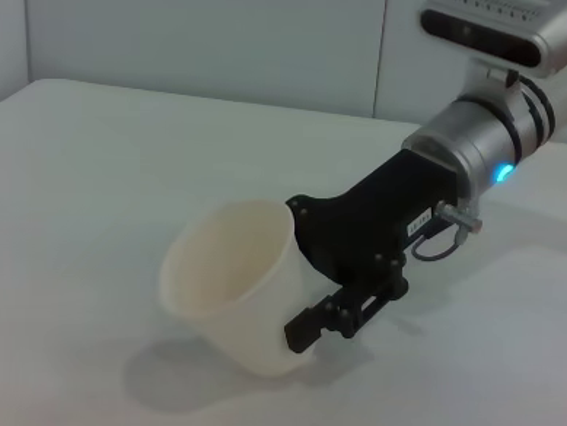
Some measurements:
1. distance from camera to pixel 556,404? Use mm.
The depth is 512 mm.
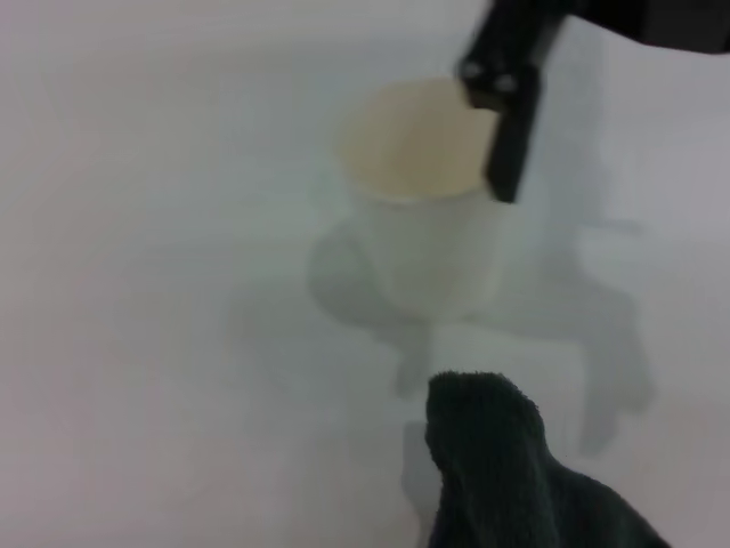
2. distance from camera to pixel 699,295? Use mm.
The depth is 288 mm.
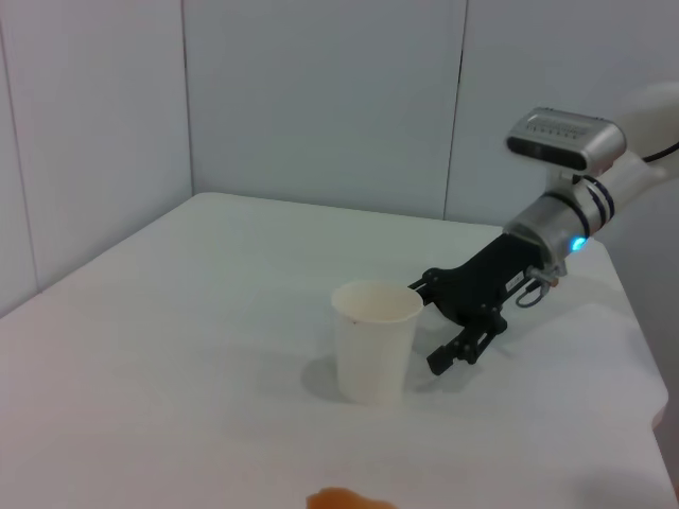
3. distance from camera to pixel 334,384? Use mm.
The depth is 530 mm.
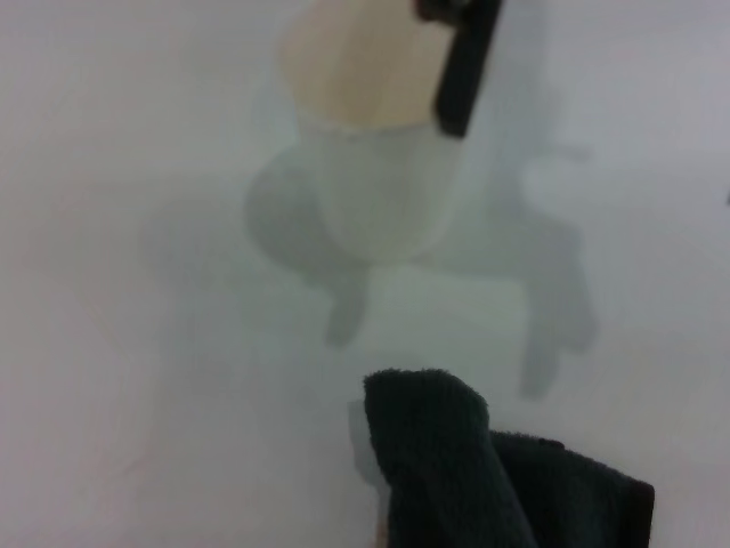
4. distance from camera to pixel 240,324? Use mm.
The depth is 260 mm.
